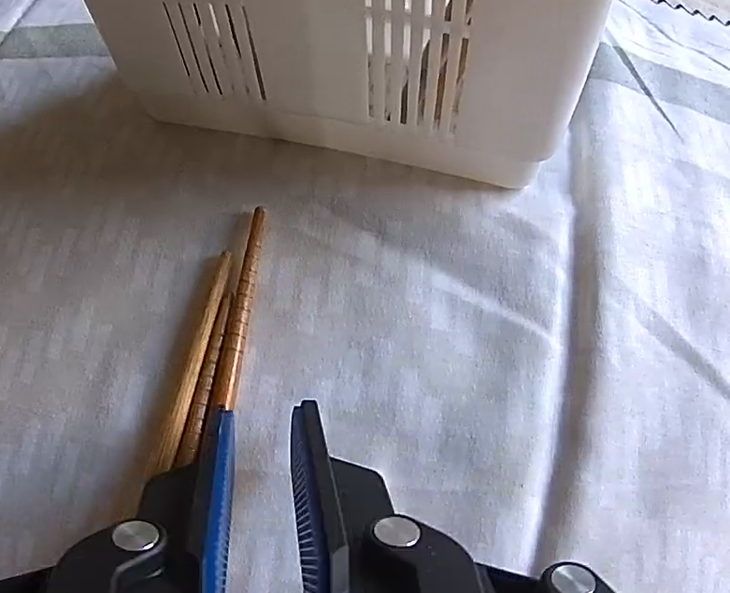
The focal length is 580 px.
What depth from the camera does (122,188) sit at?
0.168 m

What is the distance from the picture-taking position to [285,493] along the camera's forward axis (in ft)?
0.429

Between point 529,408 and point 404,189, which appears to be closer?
point 529,408

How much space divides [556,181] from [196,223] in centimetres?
11.0

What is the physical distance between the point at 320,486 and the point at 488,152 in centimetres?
10.2

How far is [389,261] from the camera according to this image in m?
0.157

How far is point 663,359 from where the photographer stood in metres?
0.145

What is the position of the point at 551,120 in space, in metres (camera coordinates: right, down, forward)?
(0.048, -0.043, 0.136)

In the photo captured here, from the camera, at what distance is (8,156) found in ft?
0.576

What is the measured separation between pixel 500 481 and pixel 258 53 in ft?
0.403

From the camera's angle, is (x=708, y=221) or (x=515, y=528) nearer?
(x=515, y=528)

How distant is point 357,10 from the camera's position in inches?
4.66

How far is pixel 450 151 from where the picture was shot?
0.157 metres

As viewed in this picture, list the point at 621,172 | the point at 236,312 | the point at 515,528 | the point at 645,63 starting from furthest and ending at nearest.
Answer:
the point at 645,63 → the point at 621,172 → the point at 236,312 → the point at 515,528

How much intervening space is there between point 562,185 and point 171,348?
0.407 ft

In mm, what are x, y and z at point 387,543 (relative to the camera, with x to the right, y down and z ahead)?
(4, 36, 79)

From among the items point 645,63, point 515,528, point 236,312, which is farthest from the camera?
point 645,63

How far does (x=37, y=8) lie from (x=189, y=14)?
15.2cm

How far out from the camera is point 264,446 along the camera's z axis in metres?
0.136

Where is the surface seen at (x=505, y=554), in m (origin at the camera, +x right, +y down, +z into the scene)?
(0.035, 0.060, 0.125)

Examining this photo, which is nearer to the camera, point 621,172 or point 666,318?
point 666,318

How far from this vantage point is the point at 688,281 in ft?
0.509

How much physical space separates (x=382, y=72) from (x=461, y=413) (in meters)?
0.086
